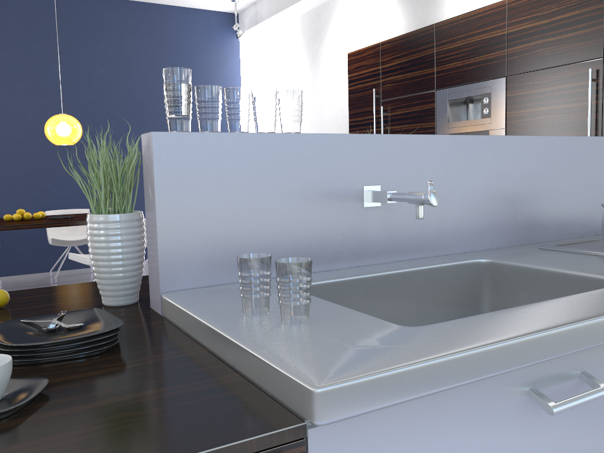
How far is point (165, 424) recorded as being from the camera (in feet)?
2.54

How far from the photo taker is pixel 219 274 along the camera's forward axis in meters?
1.45

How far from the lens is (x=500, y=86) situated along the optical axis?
4.52 meters

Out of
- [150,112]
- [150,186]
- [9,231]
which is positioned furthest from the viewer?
[150,112]

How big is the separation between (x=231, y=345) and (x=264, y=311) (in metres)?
0.15

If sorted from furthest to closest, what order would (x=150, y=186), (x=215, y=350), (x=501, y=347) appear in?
(x=150, y=186) → (x=215, y=350) → (x=501, y=347)

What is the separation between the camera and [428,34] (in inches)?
204

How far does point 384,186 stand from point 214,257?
58 cm

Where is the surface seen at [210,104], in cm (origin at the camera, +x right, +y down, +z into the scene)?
(-23, -31, 142)

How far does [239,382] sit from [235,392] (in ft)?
0.14

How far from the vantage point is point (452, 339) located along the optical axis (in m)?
0.94

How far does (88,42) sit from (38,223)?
3118mm

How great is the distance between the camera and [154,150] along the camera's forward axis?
1.34m

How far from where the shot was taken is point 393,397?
814mm

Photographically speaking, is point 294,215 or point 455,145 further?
point 455,145

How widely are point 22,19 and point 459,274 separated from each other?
6.89 metres

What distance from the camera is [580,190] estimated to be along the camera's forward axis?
2172mm

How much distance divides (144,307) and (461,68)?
13.6 feet

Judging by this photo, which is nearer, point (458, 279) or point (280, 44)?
point (458, 279)

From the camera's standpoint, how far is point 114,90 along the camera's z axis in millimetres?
7373

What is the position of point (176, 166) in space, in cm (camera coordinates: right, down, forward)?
(-31, -15, 137)

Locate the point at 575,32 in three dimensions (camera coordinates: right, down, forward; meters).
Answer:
(1.92, -1.36, 3.93)

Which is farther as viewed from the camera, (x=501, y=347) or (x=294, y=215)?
(x=294, y=215)
